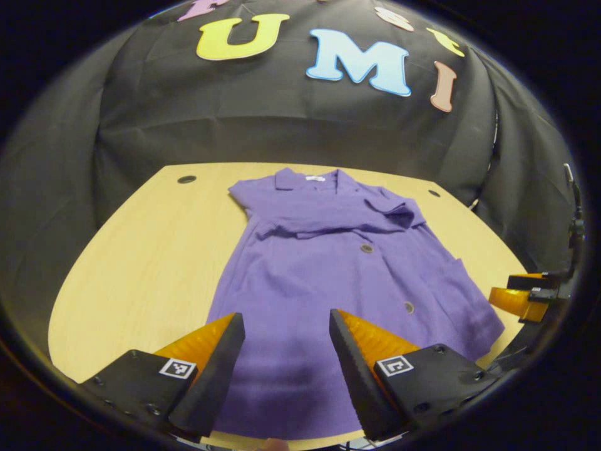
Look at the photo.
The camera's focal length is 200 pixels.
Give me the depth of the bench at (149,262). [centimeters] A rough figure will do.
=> The bench at (149,262) sits about 26 centimeters away.
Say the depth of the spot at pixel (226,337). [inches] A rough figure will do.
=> Close to 4 inches.
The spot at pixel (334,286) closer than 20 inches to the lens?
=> Yes.
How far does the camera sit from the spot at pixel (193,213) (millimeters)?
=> About 386 millimeters from the camera.
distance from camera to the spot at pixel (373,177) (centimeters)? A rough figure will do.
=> About 69 centimeters from the camera.
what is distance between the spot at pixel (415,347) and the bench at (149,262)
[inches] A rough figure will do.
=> The distance is about 14 inches.
